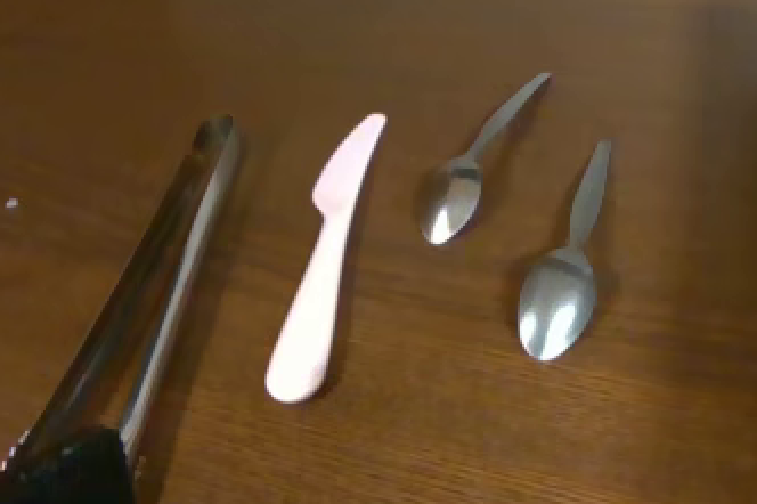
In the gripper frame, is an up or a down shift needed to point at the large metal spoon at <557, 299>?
down
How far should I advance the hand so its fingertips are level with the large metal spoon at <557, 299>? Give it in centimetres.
around 15.9 centimetres
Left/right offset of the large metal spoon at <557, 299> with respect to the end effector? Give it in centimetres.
2.7 centimetres to the right
